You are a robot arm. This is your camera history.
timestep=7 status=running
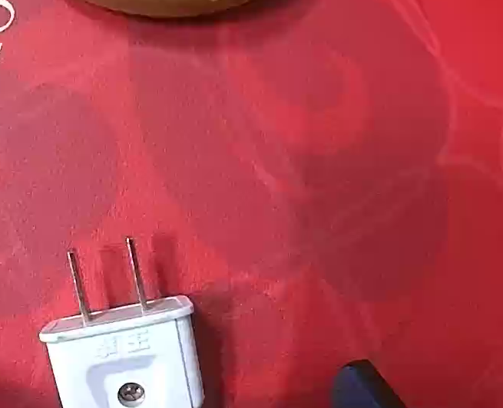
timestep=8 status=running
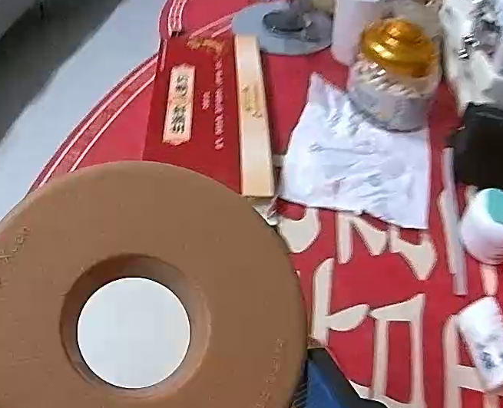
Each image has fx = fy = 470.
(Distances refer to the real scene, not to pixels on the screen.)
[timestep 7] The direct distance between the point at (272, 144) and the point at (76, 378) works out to 7 cm.
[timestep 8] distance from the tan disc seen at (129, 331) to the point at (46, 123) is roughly 95 cm
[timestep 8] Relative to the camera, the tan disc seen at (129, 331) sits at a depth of 35 cm.
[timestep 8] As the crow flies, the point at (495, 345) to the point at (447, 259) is 11 cm.
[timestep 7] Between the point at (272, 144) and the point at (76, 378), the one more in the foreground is the point at (76, 378).
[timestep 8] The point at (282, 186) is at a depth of 46 cm.
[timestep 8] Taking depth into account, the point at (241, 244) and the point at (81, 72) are 134 cm apart.
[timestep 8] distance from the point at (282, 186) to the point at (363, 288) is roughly 13 cm
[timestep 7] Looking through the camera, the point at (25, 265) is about 9 cm away.
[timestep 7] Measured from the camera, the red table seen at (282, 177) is 11 cm away.
